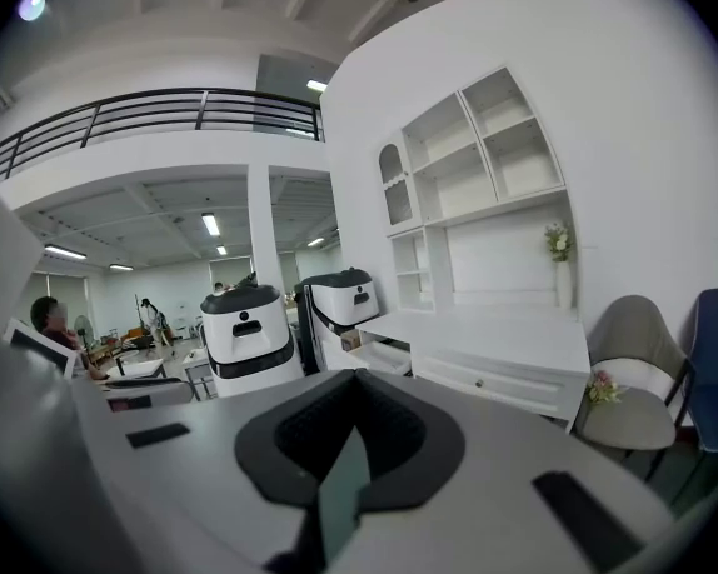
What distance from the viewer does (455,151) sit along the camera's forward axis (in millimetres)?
736

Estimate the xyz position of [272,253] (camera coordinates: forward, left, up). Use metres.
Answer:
(1.739, 0.855, 0.329)

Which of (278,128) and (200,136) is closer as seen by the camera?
(200,136)

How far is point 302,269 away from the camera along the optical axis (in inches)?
214.54

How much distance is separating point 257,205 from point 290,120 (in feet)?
5.013

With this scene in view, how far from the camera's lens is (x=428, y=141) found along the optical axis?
104.1cm

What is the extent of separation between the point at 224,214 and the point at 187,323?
3.806 meters

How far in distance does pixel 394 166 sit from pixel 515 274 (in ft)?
3.043

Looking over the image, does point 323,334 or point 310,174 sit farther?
point 310,174

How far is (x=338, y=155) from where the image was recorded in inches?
74.77

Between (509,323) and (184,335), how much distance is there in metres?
6.786

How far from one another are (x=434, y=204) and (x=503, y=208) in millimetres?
427

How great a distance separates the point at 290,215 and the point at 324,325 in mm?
3500

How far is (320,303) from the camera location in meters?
1.422

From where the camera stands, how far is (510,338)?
0.547 meters

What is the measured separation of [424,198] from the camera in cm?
99.7

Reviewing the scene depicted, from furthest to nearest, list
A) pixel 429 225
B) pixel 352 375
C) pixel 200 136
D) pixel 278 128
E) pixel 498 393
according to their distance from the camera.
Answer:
1. pixel 278 128
2. pixel 200 136
3. pixel 429 225
4. pixel 498 393
5. pixel 352 375

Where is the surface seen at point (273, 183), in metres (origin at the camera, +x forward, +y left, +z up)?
(2.287, 1.195, 1.446)

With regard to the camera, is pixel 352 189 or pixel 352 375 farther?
pixel 352 189

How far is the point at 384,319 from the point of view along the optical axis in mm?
1086

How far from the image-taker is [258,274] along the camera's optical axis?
168.3cm

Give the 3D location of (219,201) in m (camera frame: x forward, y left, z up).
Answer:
(2.411, 2.204, 1.331)

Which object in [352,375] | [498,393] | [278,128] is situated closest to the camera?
[352,375]
